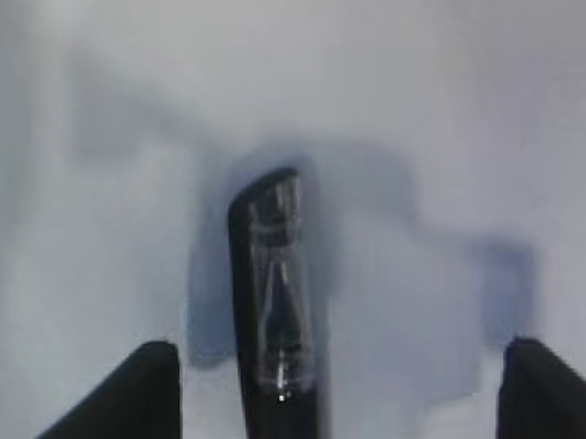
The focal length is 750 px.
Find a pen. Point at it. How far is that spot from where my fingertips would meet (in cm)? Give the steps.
Where the fingertips would meet: at (339, 395), depth: about 12.0 cm
Pen: at (272, 316), depth: about 12.4 cm
Ahead = object depth - fingertip depth = 12.4 - 12.0 = 0.4 cm
Right of the fingertips: about -1.1 cm
Down from the fingertips: about -1.2 cm
Total distance = sqrt(ahead^2 + right^2 + down^2) = sqrt(0.4^2 + (-1.1)^2 + (-1.2)^2) = 1.7 cm
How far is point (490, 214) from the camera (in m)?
0.126
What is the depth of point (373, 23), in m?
0.119
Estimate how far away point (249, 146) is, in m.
0.123
